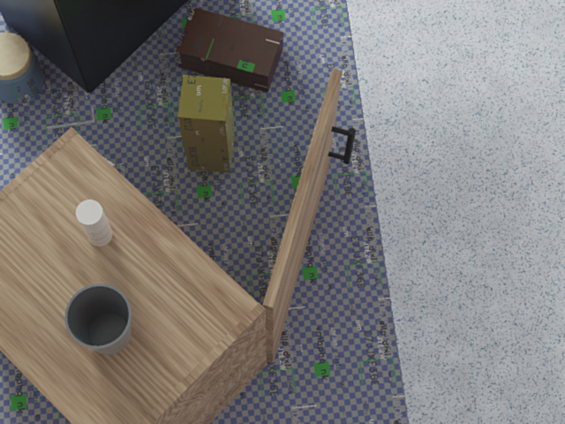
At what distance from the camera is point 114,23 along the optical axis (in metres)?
1.73

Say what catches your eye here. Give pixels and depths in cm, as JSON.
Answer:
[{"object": "cup", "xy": [100, 318], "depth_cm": 132.4}]

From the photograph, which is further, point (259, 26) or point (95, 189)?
point (259, 26)

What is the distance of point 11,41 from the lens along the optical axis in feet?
5.72

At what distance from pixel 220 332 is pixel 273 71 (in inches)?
24.83

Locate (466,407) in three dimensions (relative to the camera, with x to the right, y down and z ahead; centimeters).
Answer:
(40.5, 43.1, 235.0)

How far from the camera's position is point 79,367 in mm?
1308

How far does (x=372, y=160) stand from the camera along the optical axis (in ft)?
8.33

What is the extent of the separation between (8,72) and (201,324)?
0.64m

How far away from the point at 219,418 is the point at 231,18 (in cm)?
66.5

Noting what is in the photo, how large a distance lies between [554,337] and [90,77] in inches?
48.44

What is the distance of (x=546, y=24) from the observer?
8.741ft

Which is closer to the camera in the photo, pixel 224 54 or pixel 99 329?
pixel 99 329

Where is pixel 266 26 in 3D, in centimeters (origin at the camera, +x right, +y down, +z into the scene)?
(-2.9, -32.5, 187.3)

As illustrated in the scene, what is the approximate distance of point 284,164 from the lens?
1.79 meters

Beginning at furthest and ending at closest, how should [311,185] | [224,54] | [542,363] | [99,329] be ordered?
[542,363], [224,54], [311,185], [99,329]

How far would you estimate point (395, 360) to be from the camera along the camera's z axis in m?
1.68

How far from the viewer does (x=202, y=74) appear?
1842 mm
